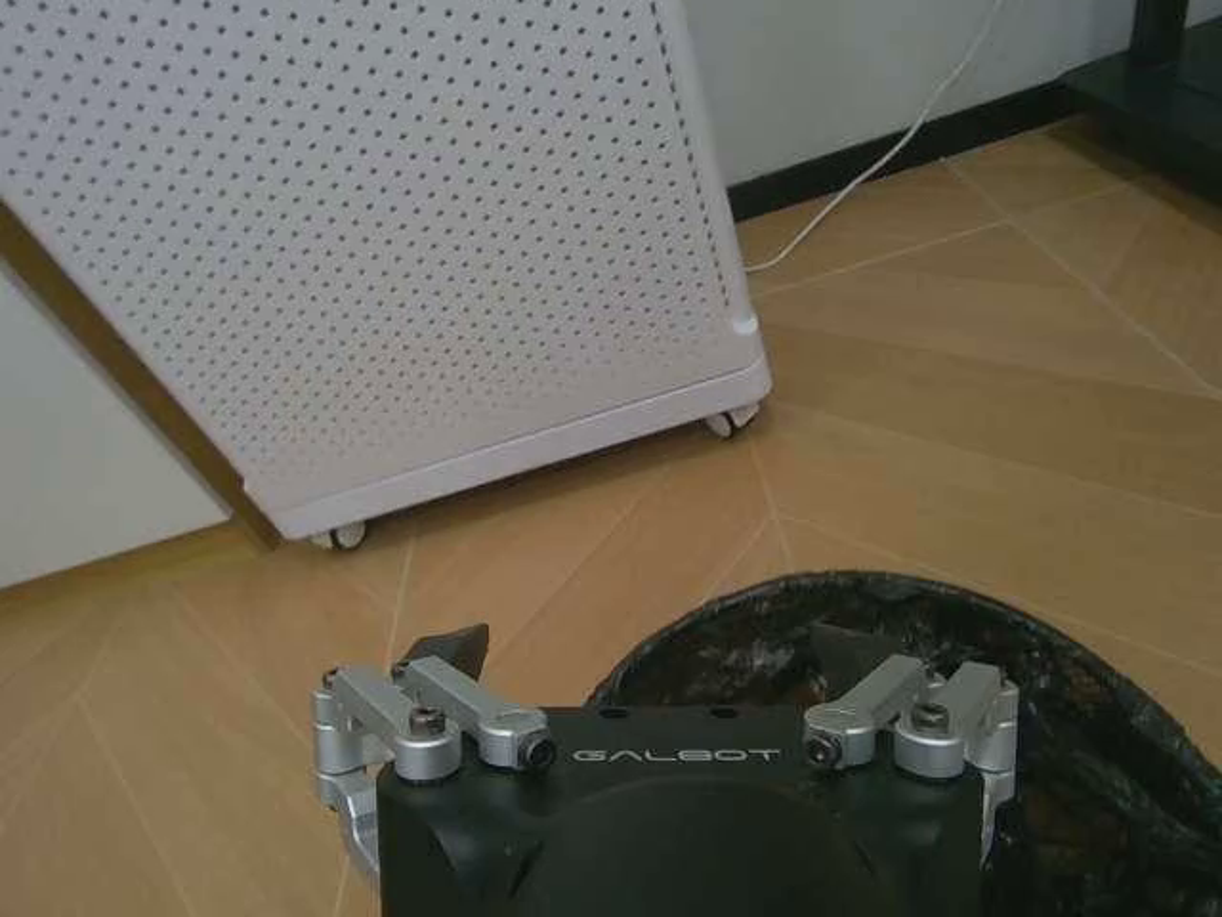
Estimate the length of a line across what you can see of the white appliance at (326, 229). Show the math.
Actual size ~ 53.1 cm
Opposite edges: (85, 288), (706, 137)
Size in pixels = sqrt((706 - 85)**2 + (288 - 137)**2) = 639 px
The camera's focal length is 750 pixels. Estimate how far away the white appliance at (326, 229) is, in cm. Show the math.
Distance = focal length * actual size / size in pixels = 750 * 53.1 / 639 = 62.3 cm
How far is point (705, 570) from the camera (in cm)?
69.2
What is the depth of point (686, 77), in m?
0.57
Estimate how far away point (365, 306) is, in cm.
65.3
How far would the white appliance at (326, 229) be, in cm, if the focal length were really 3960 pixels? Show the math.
Distance = focal length * actual size / size in pixels = 3960 * 53.1 / 639 = 329.1 cm
